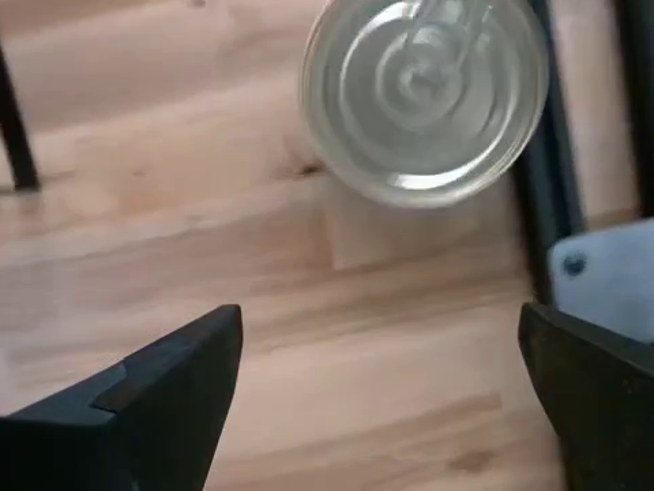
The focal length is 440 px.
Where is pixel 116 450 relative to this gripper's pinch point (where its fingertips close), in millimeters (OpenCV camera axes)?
(-43, 8, -50)

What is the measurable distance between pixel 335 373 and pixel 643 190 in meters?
0.16

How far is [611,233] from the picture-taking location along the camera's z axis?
0.18 meters

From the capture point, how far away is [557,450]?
212 millimetres

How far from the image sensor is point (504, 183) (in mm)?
199

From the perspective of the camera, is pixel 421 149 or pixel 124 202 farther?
pixel 124 202

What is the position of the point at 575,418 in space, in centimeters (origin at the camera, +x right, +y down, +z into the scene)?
(4.8, 3.3, 8.2)

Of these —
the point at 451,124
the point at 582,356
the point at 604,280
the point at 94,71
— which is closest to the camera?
the point at 582,356

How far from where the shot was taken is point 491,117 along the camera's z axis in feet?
0.52

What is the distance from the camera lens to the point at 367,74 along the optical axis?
158 millimetres

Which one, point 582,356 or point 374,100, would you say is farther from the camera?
point 374,100

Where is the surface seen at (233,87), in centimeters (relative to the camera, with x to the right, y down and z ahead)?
(-4.2, -7.2, 20.2)

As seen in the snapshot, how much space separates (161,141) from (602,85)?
19.7 centimetres

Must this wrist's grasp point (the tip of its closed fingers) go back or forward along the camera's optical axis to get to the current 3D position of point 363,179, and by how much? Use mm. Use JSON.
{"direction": "forward", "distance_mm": 54}

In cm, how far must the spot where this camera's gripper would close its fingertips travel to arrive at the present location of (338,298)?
10.2

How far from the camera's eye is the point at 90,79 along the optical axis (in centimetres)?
20.5

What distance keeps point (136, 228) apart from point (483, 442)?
19.7 centimetres

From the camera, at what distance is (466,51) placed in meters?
0.15

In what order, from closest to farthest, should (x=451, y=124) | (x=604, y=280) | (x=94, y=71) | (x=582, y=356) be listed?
(x=582, y=356) < (x=451, y=124) < (x=604, y=280) < (x=94, y=71)

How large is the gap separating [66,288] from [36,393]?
57 millimetres

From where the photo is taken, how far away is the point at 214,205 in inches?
8.22

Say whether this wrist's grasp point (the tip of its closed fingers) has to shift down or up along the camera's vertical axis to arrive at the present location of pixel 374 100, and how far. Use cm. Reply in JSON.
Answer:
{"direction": "up", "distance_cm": 7.1}

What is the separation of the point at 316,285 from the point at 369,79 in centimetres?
9.6

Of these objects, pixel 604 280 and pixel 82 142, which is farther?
pixel 82 142

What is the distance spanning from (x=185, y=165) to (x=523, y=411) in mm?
200

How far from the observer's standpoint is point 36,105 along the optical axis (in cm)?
20.8

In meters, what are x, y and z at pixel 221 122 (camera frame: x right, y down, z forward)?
(-0.048, -0.057, 0.204)
